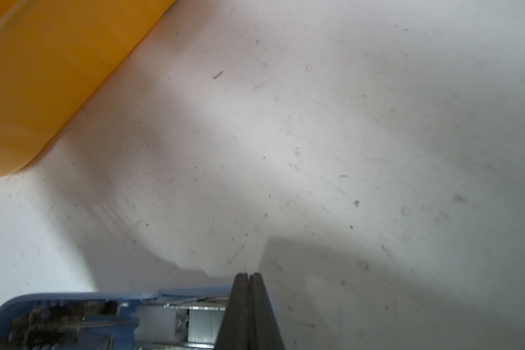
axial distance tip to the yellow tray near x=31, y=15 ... 0.070 m.
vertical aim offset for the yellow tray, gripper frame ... 0.089 m up.
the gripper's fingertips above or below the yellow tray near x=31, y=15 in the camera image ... Below.
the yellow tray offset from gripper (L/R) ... 0.104 m to the left.
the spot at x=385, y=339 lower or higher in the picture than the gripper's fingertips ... Lower.
